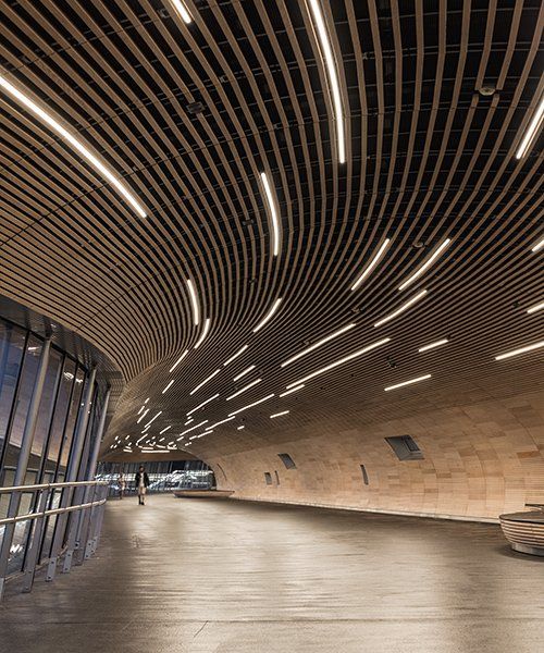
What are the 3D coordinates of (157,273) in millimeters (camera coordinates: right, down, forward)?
(-1836, -844, 11023)

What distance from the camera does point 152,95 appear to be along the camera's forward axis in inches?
258

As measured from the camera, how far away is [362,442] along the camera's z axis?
30516 mm

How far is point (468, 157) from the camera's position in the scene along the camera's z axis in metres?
8.43

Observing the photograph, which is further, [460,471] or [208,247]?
[460,471]

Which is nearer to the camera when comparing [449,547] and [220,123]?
[220,123]

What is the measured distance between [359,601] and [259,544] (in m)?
7.32

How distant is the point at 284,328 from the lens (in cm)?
1736

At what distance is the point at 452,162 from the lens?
857 centimetres

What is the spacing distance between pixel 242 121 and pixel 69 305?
15.7 feet

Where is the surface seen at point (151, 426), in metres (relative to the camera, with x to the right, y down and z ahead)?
(-7.90, 6.54, 45.31)

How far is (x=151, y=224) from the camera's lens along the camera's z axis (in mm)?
9211

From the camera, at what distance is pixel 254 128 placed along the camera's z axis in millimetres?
7426

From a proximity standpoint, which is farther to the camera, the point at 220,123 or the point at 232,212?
the point at 232,212

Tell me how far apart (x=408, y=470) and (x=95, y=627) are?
23.8 meters

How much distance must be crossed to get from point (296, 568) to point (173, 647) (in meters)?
5.12

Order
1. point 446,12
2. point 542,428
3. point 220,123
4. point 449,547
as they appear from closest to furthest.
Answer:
point 446,12 → point 220,123 → point 449,547 → point 542,428

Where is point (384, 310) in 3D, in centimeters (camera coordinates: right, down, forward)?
(254, -36, 1554)

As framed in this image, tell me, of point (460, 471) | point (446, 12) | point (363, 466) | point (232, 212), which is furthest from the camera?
point (363, 466)

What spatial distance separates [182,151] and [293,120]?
4.23 ft

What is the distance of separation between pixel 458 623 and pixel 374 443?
2400 centimetres

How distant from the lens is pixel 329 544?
14.1 meters

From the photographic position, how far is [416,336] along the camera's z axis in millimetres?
17734
